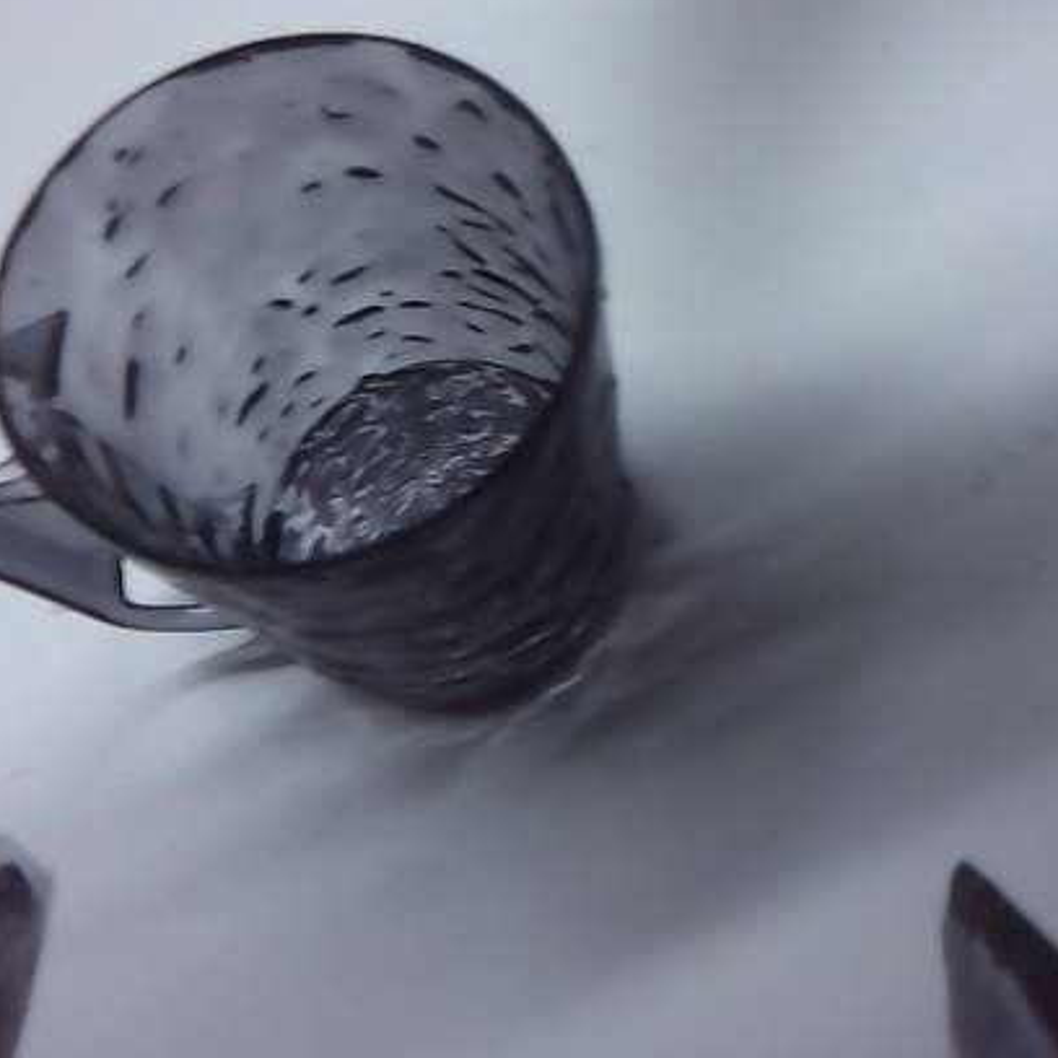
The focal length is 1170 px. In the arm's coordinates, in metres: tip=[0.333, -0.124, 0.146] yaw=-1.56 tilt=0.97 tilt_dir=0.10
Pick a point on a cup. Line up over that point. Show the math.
Cup: pixel (312, 359)
Going straight down, the gripper lands at: (622, 974)
Offset right in the image ≈ -0.058 m
Offset up in the image ≈ 0.105 m
Image right, in the arm's axes = (cos(yaw), sin(yaw)) = (cos(-1.56), sin(-1.56)) = (0.011, -1.000)
Image up, in the arm's axes = (-sin(yaw), cos(yaw)) = (1.000, 0.011)
Move = offset right · image right + offset up · image up = -0.058 · (0.011, -1.000) + 0.105 · (1.000, 0.011) = (0.104, 0.059) m
Goal = tip + move = (0.333, -0.124) + (0.104, 0.059) = (0.437, -0.065) m
Distance to move = √(0.104² + 0.059²) = 0.120 m
Lined up already (within 0.02 m)? 0.120 ≥ 0.02, so no
